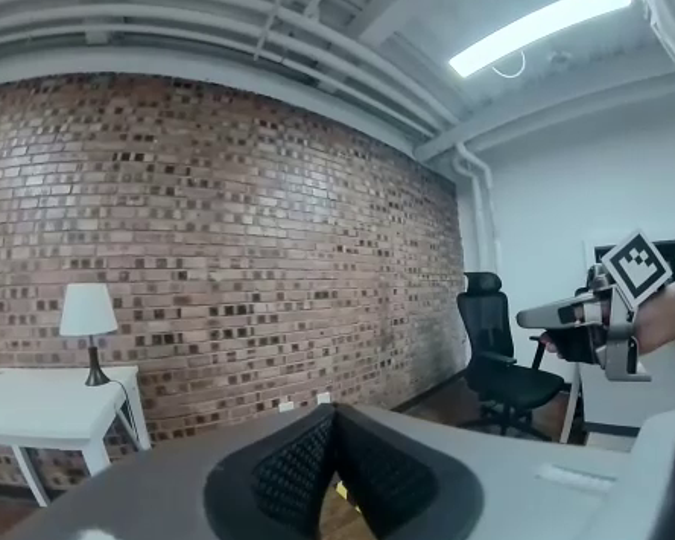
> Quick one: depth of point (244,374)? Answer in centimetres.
106.9
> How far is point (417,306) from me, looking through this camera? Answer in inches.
76.3
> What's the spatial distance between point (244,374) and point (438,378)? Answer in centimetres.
189.9
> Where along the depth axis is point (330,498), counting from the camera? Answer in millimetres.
831
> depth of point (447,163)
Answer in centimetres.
222.6
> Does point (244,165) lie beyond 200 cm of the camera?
Nope
